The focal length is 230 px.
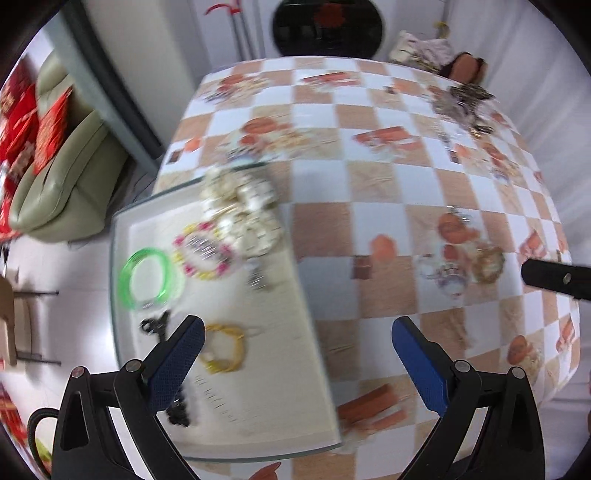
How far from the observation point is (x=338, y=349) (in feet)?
0.67

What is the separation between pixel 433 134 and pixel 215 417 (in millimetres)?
488

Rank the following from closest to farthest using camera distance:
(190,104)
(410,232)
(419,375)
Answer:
(419,375)
(410,232)
(190,104)

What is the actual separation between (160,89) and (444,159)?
3.145ft

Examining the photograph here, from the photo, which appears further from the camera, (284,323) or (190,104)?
(190,104)

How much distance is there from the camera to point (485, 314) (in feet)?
0.66

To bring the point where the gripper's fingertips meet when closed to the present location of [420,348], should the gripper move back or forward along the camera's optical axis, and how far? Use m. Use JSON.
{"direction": "back", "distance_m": 0.052}

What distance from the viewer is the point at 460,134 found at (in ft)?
0.96

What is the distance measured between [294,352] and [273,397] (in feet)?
0.17

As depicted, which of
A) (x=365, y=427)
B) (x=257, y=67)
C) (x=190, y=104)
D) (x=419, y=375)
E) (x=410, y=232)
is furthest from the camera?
(x=257, y=67)

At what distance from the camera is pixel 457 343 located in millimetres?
195

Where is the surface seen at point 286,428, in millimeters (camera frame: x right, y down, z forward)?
(-11, 172, 174)

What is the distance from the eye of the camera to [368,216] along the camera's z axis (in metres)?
0.24

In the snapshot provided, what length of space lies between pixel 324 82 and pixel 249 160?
0.23m

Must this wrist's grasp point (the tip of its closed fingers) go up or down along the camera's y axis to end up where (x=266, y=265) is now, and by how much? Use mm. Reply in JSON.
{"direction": "up", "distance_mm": 22}

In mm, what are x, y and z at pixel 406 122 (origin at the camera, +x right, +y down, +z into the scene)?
(175, -211, 296)

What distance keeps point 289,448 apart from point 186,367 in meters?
0.16

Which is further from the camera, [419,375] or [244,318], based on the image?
[244,318]

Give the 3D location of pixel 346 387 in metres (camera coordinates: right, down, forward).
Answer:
(0.047, 0.131, 0.191)

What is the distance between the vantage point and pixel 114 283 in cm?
19.7

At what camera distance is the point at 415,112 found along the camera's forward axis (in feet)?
1.00

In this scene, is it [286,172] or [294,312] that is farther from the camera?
[286,172]

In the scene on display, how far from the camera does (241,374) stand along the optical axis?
0.19m

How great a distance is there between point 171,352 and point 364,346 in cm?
18.0

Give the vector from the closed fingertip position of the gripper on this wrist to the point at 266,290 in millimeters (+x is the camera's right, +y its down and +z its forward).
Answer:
(-30, 3, 89)

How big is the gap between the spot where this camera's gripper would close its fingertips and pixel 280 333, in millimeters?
88

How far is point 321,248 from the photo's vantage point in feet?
0.77
